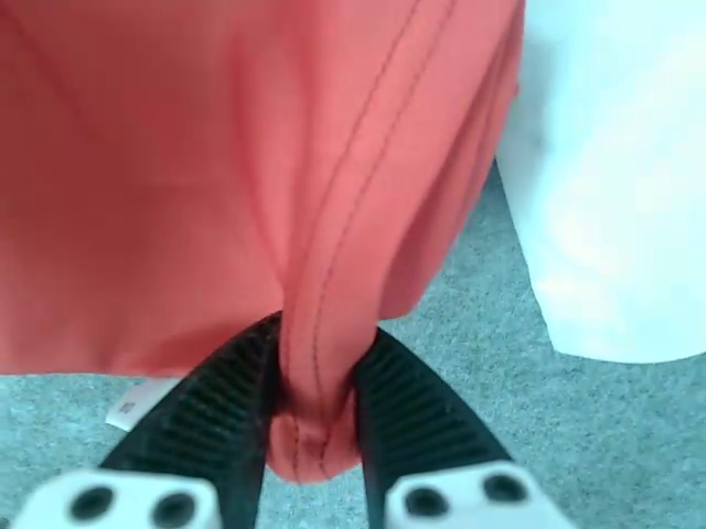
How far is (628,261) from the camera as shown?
0.519 ft

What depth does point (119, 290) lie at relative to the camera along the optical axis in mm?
183

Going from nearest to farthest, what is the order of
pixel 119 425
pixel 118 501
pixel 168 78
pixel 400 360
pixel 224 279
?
pixel 118 501 → pixel 400 360 → pixel 168 78 → pixel 224 279 → pixel 119 425

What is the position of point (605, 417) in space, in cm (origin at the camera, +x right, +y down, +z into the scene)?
(10.9, 6.7, 21.3)

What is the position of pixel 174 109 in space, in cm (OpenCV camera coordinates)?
(-5.4, -4.7, 15.8)

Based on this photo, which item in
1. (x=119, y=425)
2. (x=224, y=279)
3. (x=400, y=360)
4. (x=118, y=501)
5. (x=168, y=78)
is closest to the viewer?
(x=118, y=501)

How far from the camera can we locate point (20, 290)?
179 millimetres

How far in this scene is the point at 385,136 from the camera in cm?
9.4

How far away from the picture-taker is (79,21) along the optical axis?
5.87 inches

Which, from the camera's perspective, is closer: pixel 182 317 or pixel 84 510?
pixel 84 510

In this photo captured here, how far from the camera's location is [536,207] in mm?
161

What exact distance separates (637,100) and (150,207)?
155mm

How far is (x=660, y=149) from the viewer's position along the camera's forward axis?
14.7 cm

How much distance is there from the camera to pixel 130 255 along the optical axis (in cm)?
17.8

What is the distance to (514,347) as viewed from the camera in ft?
0.663

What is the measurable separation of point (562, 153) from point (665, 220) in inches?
1.49

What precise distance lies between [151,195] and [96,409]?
0.118 meters

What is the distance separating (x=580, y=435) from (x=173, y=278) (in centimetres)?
18.1

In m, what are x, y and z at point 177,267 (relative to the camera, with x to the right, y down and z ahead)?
(-0.060, 0.003, 0.179)

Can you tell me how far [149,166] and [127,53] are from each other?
0.114 ft

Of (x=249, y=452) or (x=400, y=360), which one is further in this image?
(x=400, y=360)

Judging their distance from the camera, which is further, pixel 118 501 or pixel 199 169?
pixel 199 169

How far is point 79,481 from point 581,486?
8.84 inches
